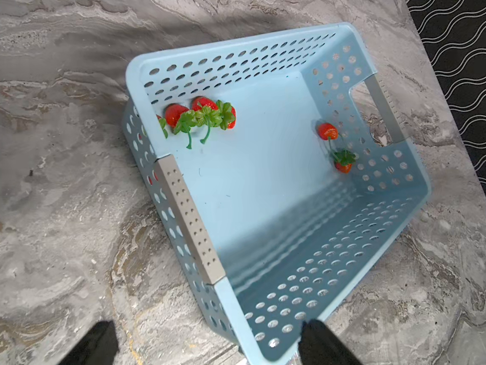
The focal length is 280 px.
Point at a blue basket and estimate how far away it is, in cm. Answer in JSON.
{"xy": [281, 229], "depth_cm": 31.5}
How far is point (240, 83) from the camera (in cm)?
32.8
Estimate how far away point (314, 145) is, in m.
0.375
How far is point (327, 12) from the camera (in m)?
0.478
